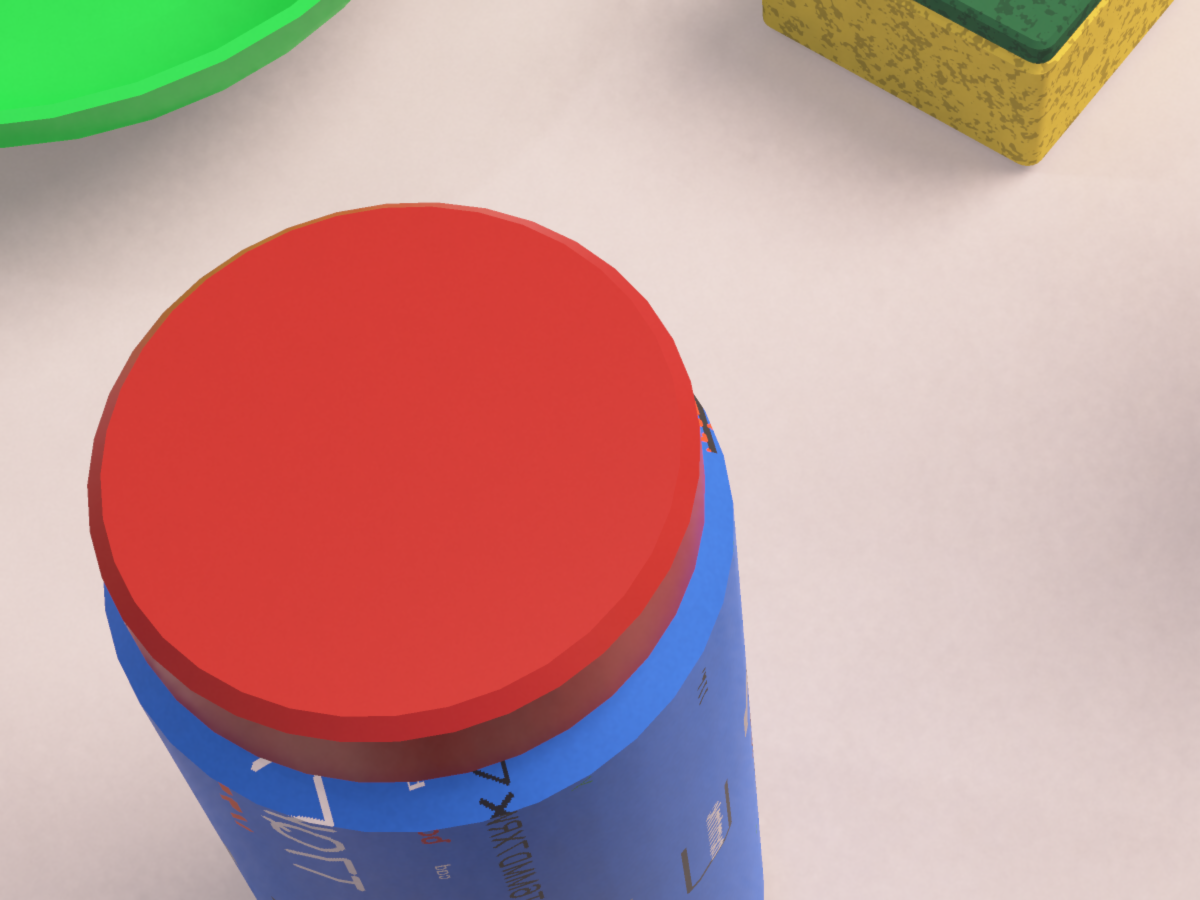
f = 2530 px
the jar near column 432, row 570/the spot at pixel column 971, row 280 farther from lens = The spot at pixel column 971, row 280.
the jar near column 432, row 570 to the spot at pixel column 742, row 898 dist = 4.5 inches.
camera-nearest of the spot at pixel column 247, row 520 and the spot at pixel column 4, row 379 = The spot at pixel column 247, row 520.
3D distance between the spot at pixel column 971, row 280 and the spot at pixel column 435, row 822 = 8.5 inches.
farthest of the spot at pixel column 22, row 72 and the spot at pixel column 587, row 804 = The spot at pixel column 22, row 72.
